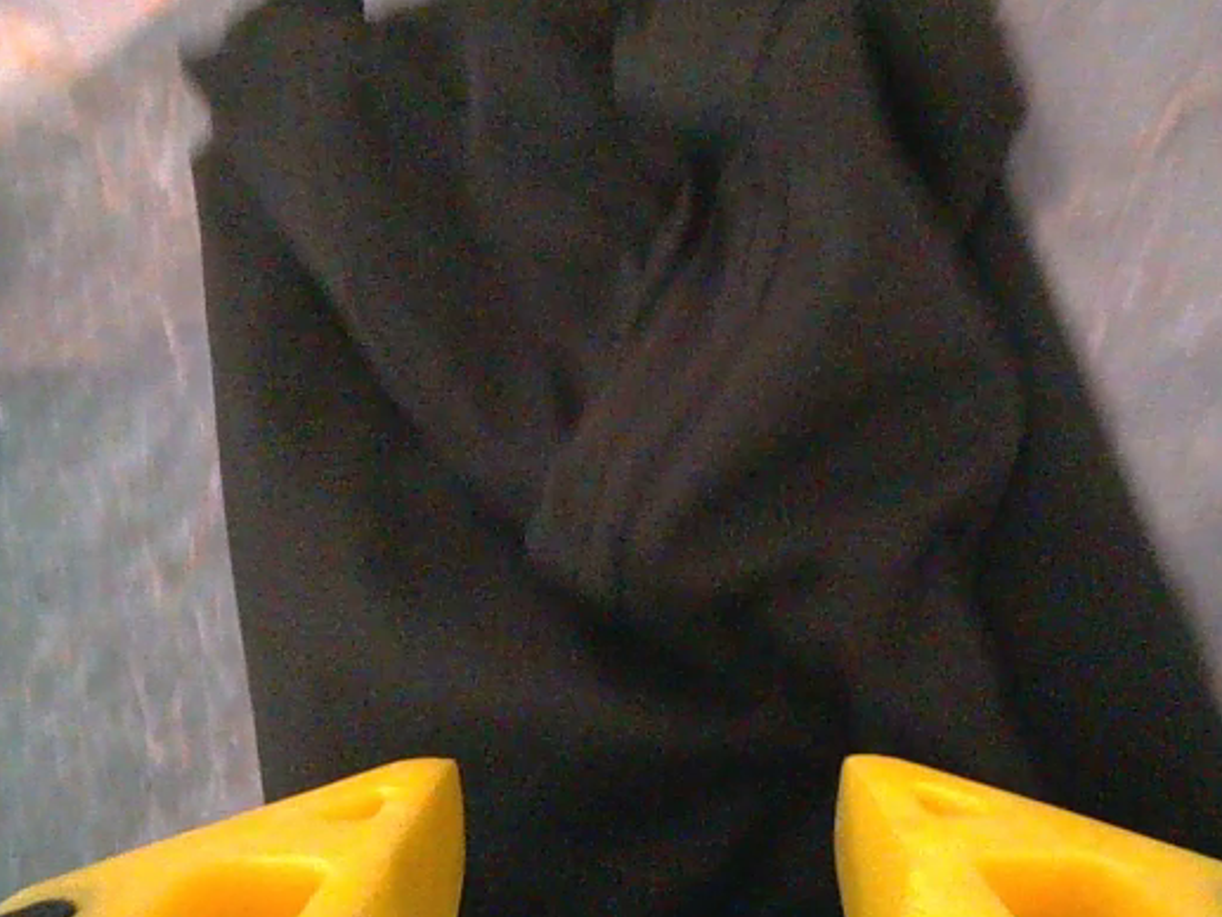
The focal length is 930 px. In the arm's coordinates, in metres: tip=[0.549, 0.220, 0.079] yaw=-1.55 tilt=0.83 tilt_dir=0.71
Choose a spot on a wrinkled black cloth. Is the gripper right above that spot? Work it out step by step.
Wrinkled black cloth: at (670, 471)
Going straight down, the gripper lands at: (800, 753)
Offset right in the picture ≈ -0.007 m
Offset up in the picture ≈ 0.035 m
Picture right, in the arm's axes = (cos(yaw), sin(yaw)) = (cos(-1.55), sin(-1.55)) = (0.021, -1.000)
Picture up, in the arm's axes = (-sin(yaw), cos(yaw)) = (1.000, 0.021)
Move = offset right * picture right + offset up * picture up = -0.007 * (0.021, -1.000) + 0.035 * (1.000, 0.021) = (0.035, 0.008) m
Goal = tip + move = (0.549, 0.220) + (0.035, 0.008) = (0.584, 0.228) m
Length of the move = sqrt(0.035^2 + 0.008^2) = 0.036 m
Lined up (within 0.02 m)? 0.036 >= 0.02, so no
